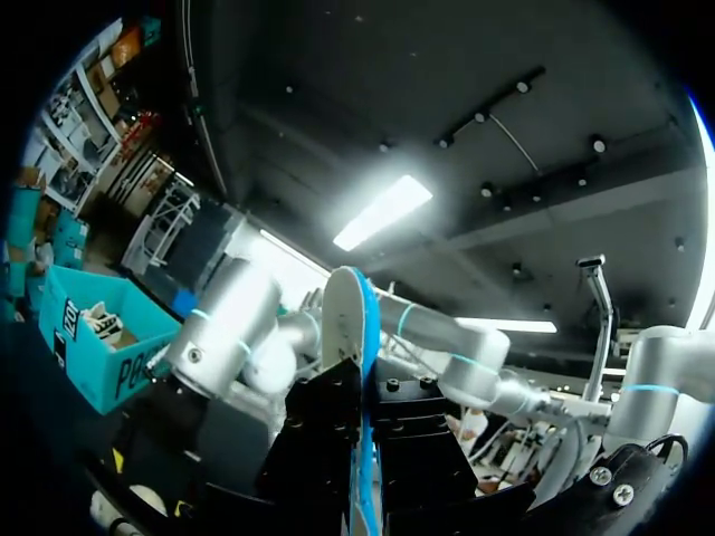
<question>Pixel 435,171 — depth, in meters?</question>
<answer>2.05 m</answer>
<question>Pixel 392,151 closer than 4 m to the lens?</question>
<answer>yes</answer>
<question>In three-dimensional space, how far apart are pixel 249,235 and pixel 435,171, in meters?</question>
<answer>3.85 m</answer>
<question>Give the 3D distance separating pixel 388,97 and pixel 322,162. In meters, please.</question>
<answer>1.25 m</answer>
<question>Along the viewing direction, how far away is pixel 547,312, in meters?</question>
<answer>2.84 m</answer>
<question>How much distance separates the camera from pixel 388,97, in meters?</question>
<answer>1.54 m</answer>
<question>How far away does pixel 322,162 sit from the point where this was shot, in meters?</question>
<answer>2.58 m</answer>
